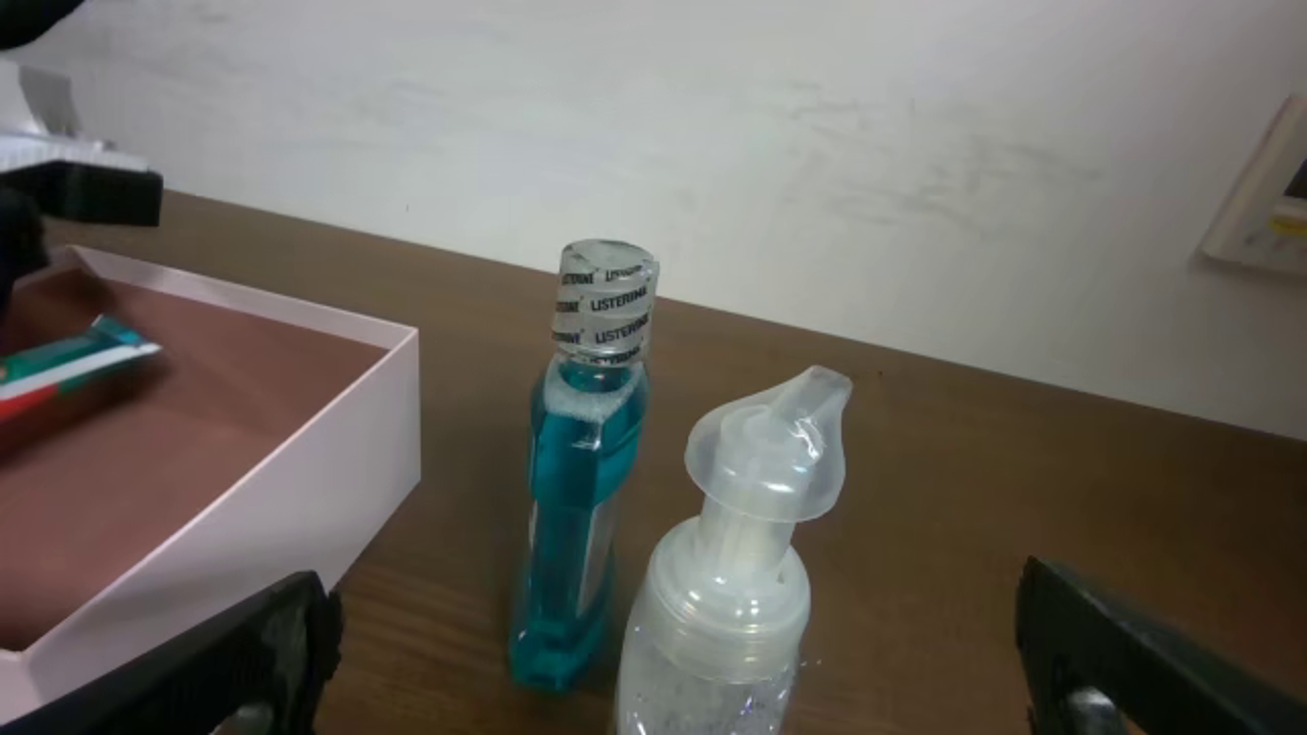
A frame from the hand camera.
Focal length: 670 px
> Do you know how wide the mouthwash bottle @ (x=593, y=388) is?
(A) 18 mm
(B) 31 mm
B
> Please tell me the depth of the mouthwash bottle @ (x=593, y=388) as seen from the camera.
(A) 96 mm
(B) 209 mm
B
